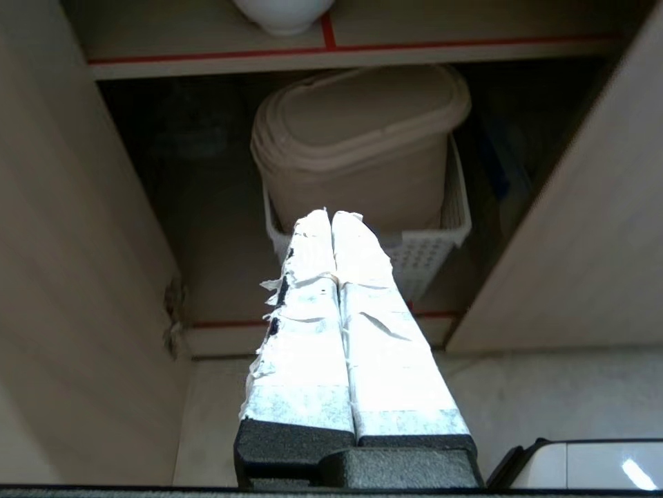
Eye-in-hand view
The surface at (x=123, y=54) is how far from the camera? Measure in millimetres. I'd say 395 millimetres.
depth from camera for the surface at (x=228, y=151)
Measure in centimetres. 93.3 centimetres.
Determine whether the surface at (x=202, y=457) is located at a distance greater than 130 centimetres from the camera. no
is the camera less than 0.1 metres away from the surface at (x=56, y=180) no
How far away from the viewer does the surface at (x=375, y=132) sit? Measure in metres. Roughly 0.488 metres.
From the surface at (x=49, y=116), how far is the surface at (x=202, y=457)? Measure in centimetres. They're about 53.7 centimetres apart.
